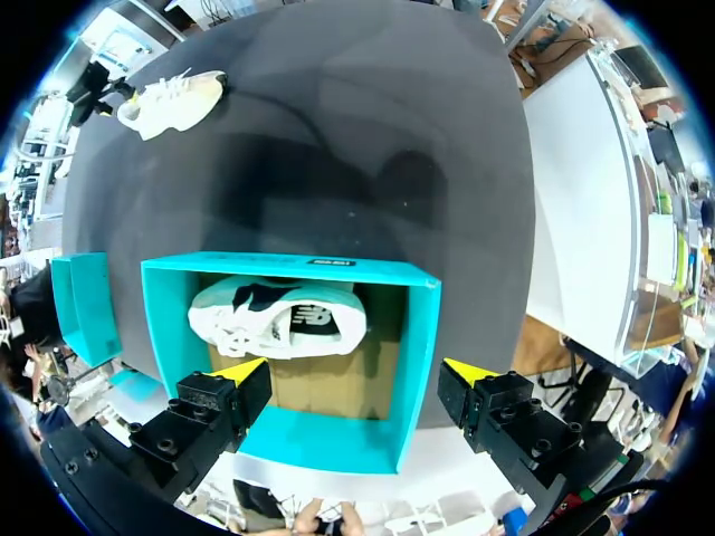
Query: Can you measure the spot at pixel 526,169 to the teal shoebox at 425,336 (millimeters)?
Result: 361 mm
Query: Say which is nearer to the lens: the teal shoebox at 425,336 or the spot at pixel 549,278.
Result: The teal shoebox at 425,336
Query: So is the spot at pixel 356,191 further from the camera than 600 mm, would you say?
Result: No
Query: How far does the spot at pixel 502,227 lie from the point of view of this shot (millimeters)?
Result: 336 mm
